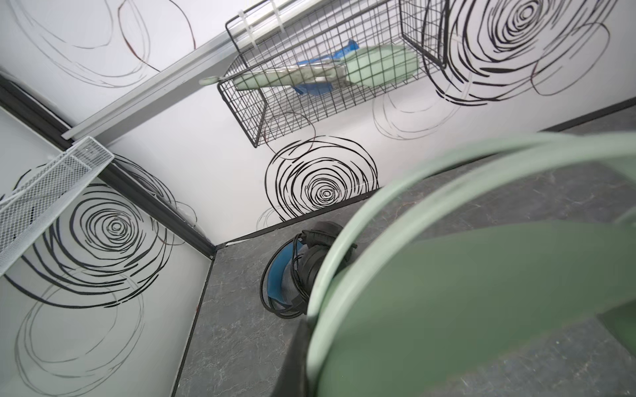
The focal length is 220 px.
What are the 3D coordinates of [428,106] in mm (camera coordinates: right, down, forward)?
(248, -198, 488)

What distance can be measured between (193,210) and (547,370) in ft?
2.608

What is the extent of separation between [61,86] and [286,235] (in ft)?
1.779

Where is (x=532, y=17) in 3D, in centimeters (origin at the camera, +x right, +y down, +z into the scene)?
(38.1, -30.5, 39.0)

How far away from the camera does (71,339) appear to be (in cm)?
40.1

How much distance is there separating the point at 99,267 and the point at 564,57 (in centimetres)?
102.5

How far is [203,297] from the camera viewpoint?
0.603 metres

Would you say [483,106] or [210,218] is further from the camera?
[210,218]

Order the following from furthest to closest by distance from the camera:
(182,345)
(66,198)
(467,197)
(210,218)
(210,218) → (182,345) → (66,198) → (467,197)

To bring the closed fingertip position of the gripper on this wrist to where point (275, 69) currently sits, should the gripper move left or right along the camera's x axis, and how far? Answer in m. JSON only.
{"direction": "left", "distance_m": 0.046}

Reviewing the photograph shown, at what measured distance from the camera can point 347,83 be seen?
272 mm

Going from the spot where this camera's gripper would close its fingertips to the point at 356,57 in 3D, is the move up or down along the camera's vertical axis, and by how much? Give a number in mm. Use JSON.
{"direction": "up", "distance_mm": 215}

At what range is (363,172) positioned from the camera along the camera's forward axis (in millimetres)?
600

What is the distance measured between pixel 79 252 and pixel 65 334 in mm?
140

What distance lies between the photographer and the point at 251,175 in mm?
596

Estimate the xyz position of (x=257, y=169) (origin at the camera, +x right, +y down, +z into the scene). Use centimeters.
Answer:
(-15.4, -8.0, 58.5)

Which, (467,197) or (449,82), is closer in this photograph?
(467,197)

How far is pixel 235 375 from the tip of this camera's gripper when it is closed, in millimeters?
465

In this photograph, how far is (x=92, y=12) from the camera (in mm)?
358

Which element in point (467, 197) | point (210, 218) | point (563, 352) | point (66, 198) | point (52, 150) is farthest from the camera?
point (210, 218)

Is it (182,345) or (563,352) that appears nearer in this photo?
(563,352)

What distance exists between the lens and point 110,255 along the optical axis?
19.43 inches

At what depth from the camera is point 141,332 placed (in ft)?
1.654

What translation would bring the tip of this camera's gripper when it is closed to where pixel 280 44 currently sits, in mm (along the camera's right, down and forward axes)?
(-60, -301, 283)

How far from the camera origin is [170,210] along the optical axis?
633mm

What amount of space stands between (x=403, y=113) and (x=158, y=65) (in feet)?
1.648

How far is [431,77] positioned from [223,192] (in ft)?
1.868
